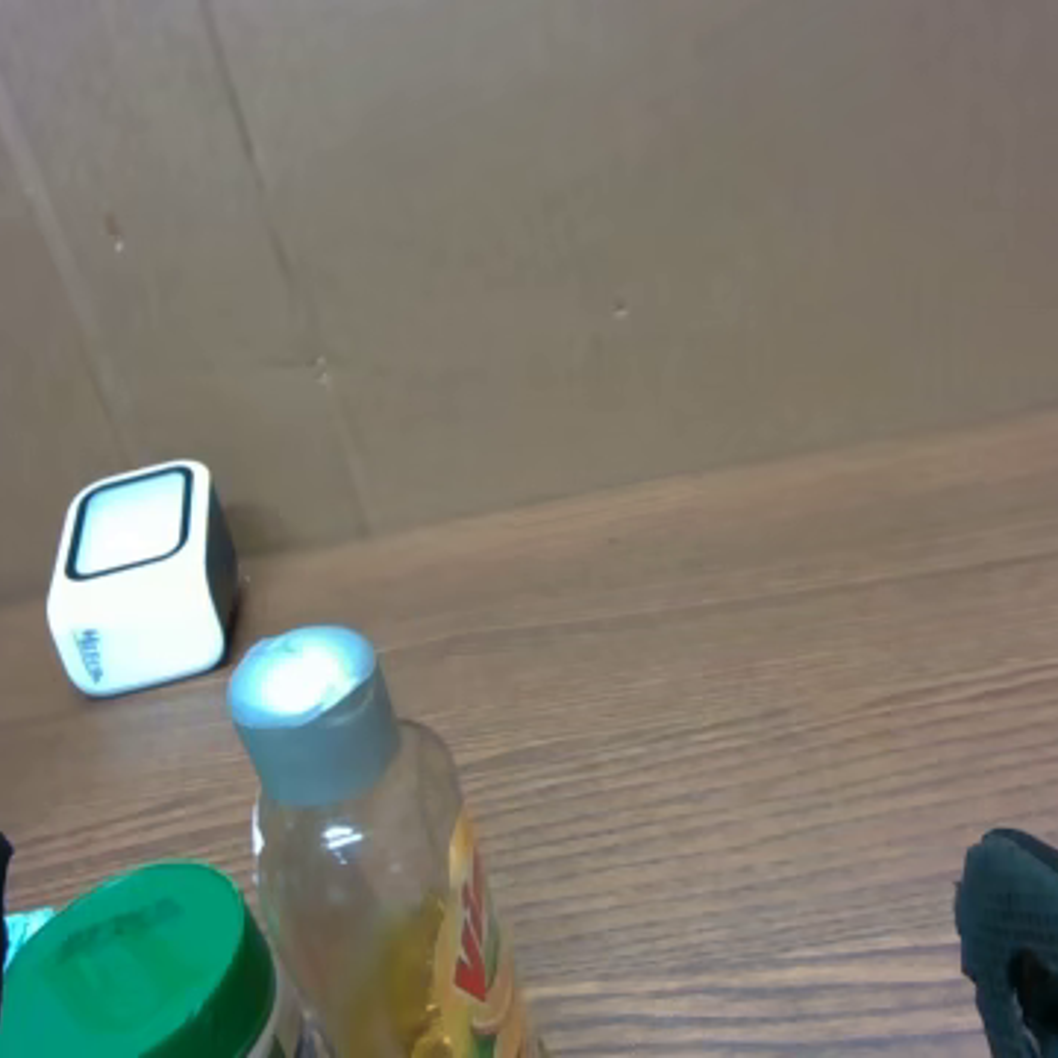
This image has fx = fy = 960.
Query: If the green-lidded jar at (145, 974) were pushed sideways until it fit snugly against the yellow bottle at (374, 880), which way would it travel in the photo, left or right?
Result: Right
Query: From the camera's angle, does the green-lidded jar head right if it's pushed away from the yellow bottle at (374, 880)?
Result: No
